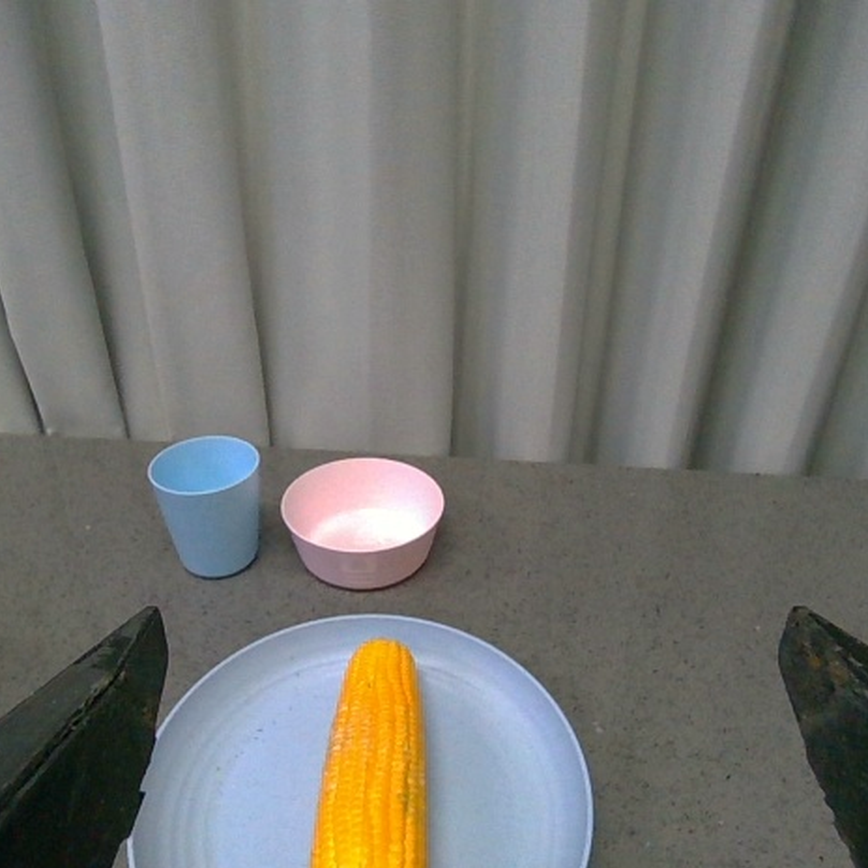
Input: How much up or down, in end-effector terms, separates the jaws' aim from the corn? Tell me briefly.
Output: That's 22.9 cm down, gripper frame.
Input: Operator check: the corn left or right of TCP? Tell me briefly.
Output: Should be left.
Input: If the end effector travels 6.2 cm straight along where it's pointed, does it stop short of the corn? Write 1 for yes and 0 for no.
Output: 1
